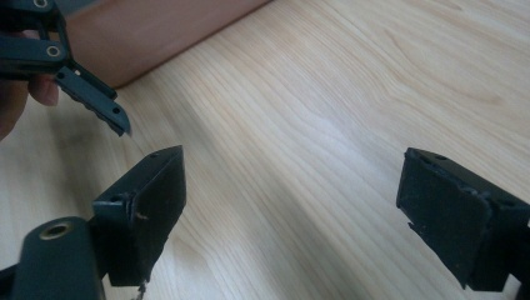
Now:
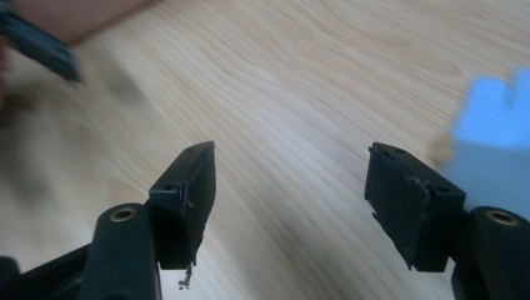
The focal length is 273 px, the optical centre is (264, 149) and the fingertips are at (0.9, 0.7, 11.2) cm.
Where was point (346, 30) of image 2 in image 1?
[424, 80]
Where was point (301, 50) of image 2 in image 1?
[372, 102]
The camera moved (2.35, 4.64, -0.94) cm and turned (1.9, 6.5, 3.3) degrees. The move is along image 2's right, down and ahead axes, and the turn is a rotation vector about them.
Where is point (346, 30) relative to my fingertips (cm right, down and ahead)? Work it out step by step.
Same point in image 1: (424, 80)
Lens distortion: small
Without the rotation = (424, 80) rotated by (-1.9, -6.5, -3.3) degrees = (380, 85)
Disparity in y = 85 − 30 = 55 px
Pixels from centre = 85 − 149 = -64 px
Depth = (focal length × move down − pixels from centre × move ahead) / disparity = (273 × 4.64 − (-64) × (-0.94)) / 55 = (1266.72 − 60.16) / 55 = 1206.56 / 55 = 21.9 cm
Right of the camera = (x − centre x) × depth / focal length = (346 − 264) × 21.9 / 273 = 6.6 cm
Down from the camera = (y − centre y) × depth / focal length = (30 − 149) × 21.9 / 273 = -9.5 cm
From the fingertips = (right, down, depth) − fingertips = (6.6, -9.5, 21.9) − (0.9, 0.7, 11.2) = (5.7, -10.2, 10.7) cm
Would the fingertips close on that exact spot? no
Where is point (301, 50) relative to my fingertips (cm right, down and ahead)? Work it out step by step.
Same point in image 1: (372, 102)
Lens distortion: small
Without the rotation = (372, 102) rotated by (-1.9, -6.5, -3.3) degrees = (335, 108)
Disparity in y = 108 − 50 = 58 px
Pixels from centre = 108 − 149 = -41 px
Depth = (focal length × move down − pixels from centre × move ahead) / disparity = (273 × 4.64 − (-41) × (-0.94)) / 58 = (1266.72 − 38.54) / 58 = 1228.18 / 58 = 21.2 cm
Right of the camera = (x − centre x) × depth / focal length = (301 − 264) × 21.2 / 273 = 2.9 cm
Down from the camera = (y − centre y) × depth / focal length = (50 − 149) × 21.2 / 273 = -7.7 cm
From the fingertips = (right, down, depth) − fingertips = (2.9, -7.7, 21.2) − (0.9, 0.7, 11.2) = (2.0, -8.4, 10.0) cm
Would the fingertips close on that exact spot? no
